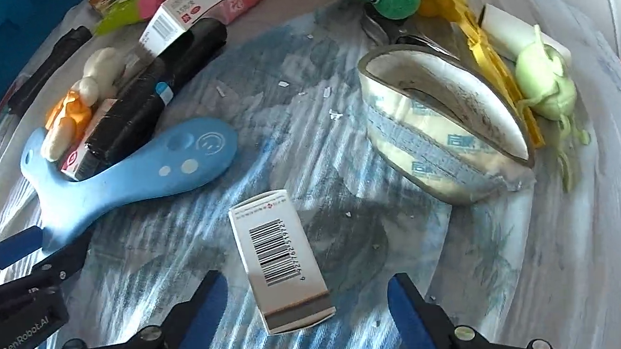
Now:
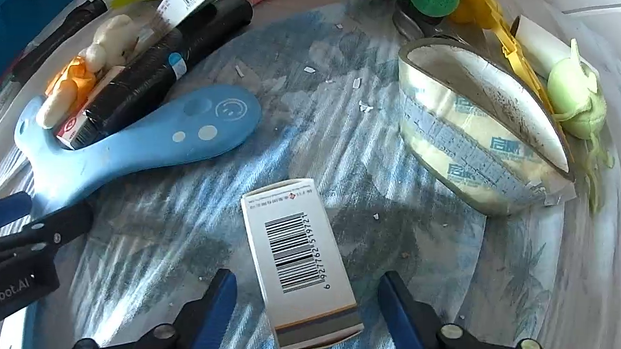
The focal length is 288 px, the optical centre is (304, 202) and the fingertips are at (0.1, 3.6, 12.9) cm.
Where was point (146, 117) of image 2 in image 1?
[138, 150]
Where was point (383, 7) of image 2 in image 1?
[352, 11]
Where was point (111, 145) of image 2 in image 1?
[108, 179]
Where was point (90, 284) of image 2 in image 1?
[109, 296]
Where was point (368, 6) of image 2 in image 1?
[338, 11]
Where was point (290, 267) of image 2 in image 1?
[272, 264]
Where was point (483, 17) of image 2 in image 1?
[448, 11]
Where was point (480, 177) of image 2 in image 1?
[440, 171]
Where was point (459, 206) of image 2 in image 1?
[425, 198]
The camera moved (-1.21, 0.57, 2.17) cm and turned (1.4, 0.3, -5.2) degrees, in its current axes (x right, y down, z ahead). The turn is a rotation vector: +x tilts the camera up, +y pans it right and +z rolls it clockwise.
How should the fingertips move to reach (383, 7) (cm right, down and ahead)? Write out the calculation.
In image 1: (352, 11)
Lens distortion: too large to triangulate
Depth by eye ≈ 21.3 cm
Right of the camera ≈ 7.3 cm
Down from the camera ≈ -17.9 cm
From the fingertips = (right, down, depth) − fingertips = (7.3, -17.9, 21.3) − (0.1, 3.6, 12.9) = (7.2, -21.5, 8.4) cm
Between the fingers? no
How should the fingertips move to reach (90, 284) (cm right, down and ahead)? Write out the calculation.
In image 1: (109, 296)
Lens distortion: too large to triangulate
Depth by eye ≈ 12.2 cm
Right of the camera ≈ -11.9 cm
Down from the camera ≈ 4.6 cm
From the fingertips = (right, down, depth) − fingertips = (-11.9, 4.6, 12.2) − (0.1, 3.6, 12.9) = (-12.0, 1.0, -0.7) cm
Between the fingers? no
